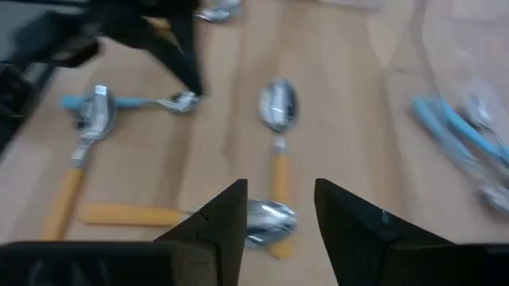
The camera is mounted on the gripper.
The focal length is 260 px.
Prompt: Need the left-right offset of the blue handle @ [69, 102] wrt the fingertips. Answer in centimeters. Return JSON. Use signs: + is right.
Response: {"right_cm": -22.3}

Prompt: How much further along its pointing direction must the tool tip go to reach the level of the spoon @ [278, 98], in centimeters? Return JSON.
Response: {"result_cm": 18.4}

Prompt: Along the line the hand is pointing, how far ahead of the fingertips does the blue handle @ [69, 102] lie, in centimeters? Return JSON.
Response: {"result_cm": 18.8}

